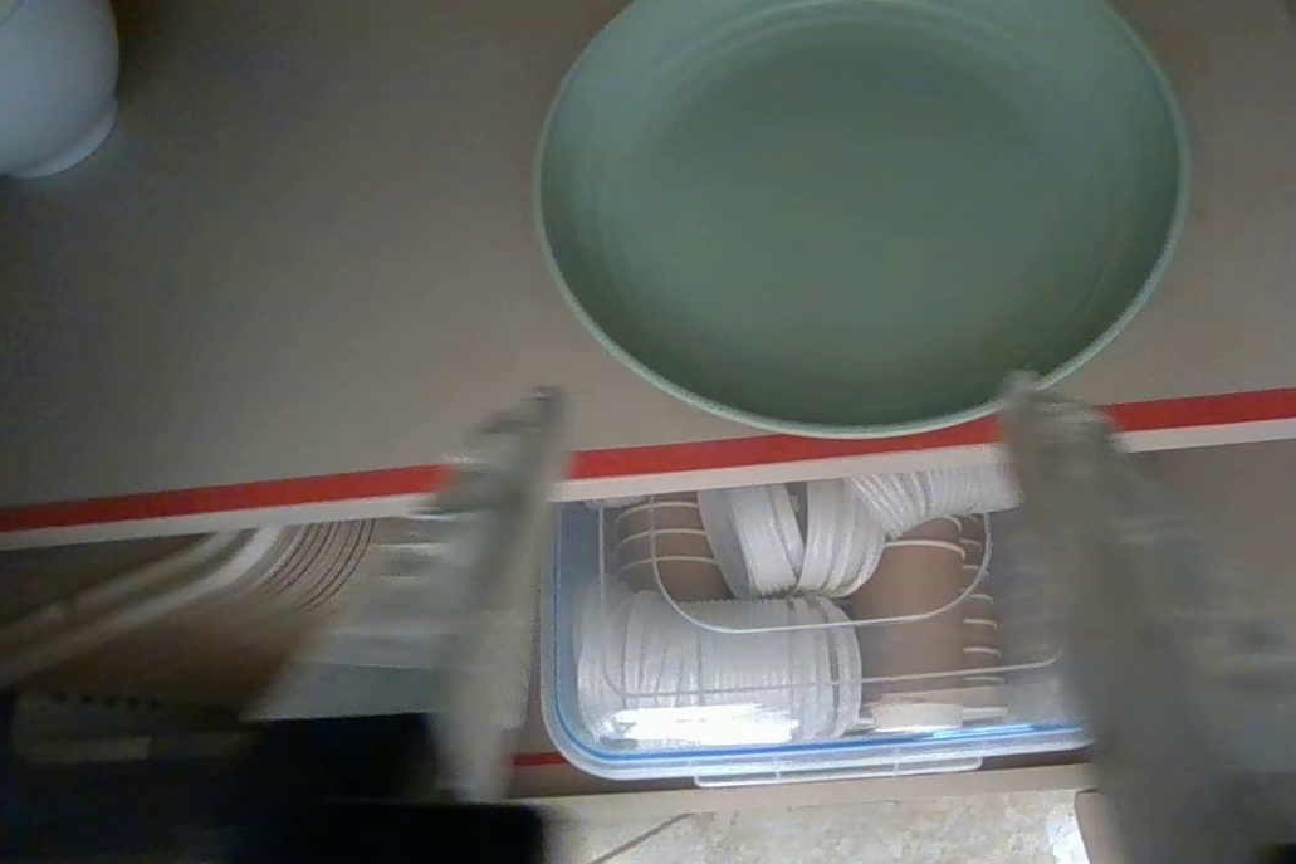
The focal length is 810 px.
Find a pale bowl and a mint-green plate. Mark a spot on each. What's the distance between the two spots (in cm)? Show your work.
Pale bowl: pixel (10, 76), depth ≈ 28.2 cm
Mint-green plate: pixel (861, 208), depth ≈ 29.0 cm
Offset in the image plane ≈ 30.5 cm
Depth offset = 29.0 - 28.2 = 0.8 cm
Straight-line distance = √(offset in the image plane² + depth offset²) = √(30.5² + 0.8²) = 30.5 cm
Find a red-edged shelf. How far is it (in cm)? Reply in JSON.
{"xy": [294, 483], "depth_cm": 26.2}
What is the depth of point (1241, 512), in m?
0.346
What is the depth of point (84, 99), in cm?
31.0
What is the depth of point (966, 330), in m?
0.254
